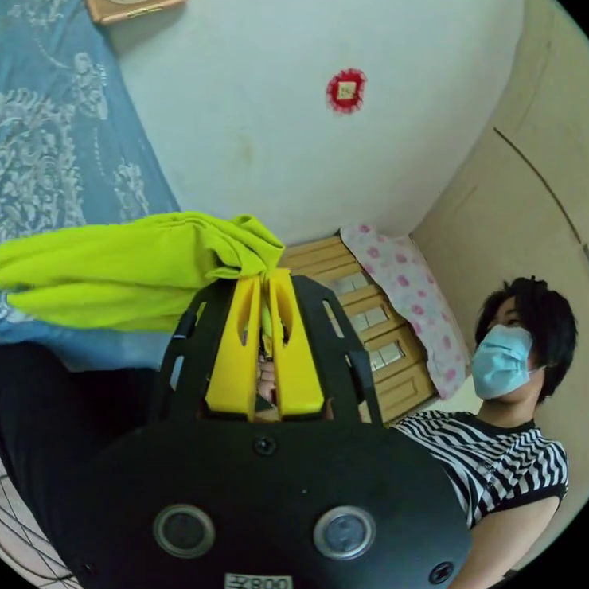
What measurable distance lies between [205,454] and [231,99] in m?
1.255

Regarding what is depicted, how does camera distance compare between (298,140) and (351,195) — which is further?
(351,195)

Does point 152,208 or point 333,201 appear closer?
point 152,208

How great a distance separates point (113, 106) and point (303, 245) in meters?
2.019

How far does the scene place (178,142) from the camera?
0.883 metres

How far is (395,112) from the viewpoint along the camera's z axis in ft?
3.696

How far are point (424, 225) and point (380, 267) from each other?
1294mm

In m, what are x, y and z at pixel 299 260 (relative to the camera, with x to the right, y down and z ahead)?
(0.055, -0.340, 2.238)

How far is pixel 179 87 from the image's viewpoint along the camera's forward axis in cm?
62.6

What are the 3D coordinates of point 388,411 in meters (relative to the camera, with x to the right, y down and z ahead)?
(0.857, 1.043, 1.768)

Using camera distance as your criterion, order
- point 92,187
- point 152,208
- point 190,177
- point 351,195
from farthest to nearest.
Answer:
point 351,195 → point 190,177 → point 152,208 → point 92,187

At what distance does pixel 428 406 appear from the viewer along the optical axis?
1714mm

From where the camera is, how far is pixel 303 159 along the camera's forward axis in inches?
52.26

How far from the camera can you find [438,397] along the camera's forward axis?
175.7 centimetres

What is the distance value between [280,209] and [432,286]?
71.61 inches

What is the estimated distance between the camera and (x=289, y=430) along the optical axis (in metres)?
0.053

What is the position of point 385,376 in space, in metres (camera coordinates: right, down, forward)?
(0.837, 0.741, 1.895)

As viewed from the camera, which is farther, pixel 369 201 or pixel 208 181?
pixel 369 201

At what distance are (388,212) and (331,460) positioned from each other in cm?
270.6

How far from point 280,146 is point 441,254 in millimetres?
2528

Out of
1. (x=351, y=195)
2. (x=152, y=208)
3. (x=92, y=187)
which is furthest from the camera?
(x=351, y=195)

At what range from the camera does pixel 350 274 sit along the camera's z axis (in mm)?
2221

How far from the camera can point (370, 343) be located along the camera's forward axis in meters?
2.004
